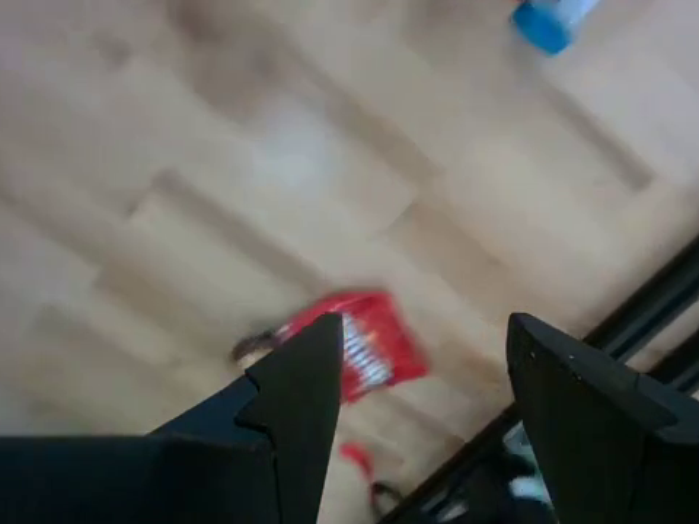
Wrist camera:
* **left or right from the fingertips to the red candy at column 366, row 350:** Left
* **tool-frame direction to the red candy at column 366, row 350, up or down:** Down
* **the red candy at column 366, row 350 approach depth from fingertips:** 0.176 m
